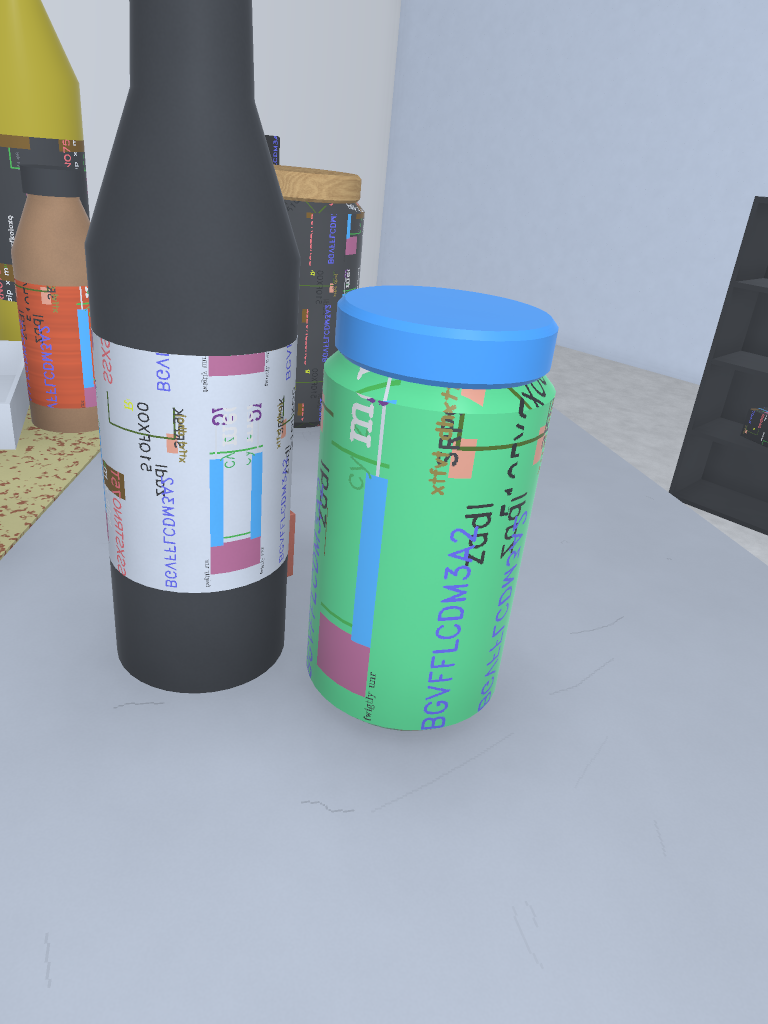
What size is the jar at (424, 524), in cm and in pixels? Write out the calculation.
Real size ≈ 13.7 cm
Opposite edges: (404, 730), (448, 289)
Size in pixels = sqrt((448 - 404)^2 + (730 - 289)^2) = 443 px
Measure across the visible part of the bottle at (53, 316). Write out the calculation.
Real size ≈ 14.2 cm
Opposite edges: (47, 165), (59, 432)
Size in pixels = sqrt((59 - 47)^2 + (432 - 165)^2) = 267 px
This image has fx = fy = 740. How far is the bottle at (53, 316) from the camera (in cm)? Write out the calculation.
Distance = focal length * real size / size in pixels = 740 * 14.2 / 267 = 39.4 cm
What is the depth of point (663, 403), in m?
2.90
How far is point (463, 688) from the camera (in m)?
0.23
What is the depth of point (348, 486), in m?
0.21
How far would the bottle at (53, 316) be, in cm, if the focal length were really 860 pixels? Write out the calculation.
Distance = focal length * real size / size in pixels = 860 * 14.2 / 267 = 45.7 cm
